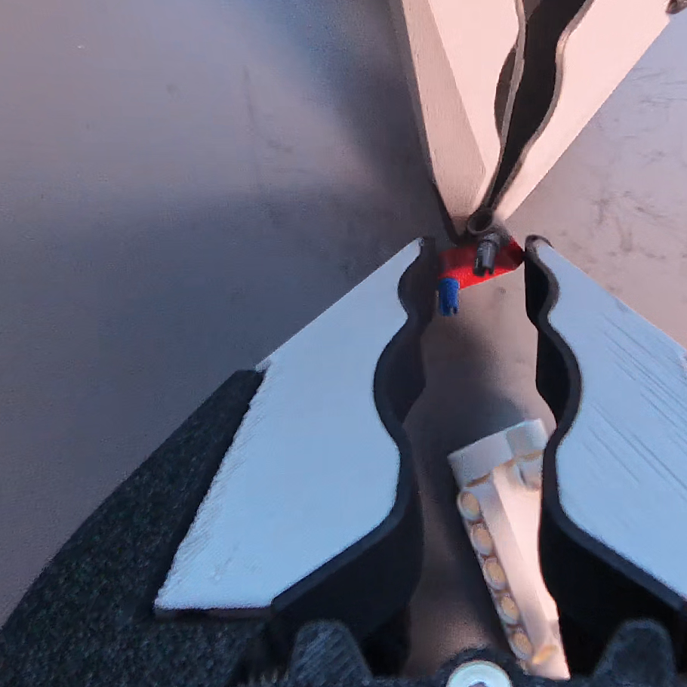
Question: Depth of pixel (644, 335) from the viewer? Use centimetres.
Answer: 9.3 centimetres

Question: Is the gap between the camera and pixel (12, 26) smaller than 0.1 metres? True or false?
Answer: False

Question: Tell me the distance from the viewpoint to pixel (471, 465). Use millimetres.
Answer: 144 millimetres

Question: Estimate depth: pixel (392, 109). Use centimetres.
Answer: 16.3 centimetres

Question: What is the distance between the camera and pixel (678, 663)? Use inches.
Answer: 2.4 inches

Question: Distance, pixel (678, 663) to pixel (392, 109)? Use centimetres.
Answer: 14.3 centimetres

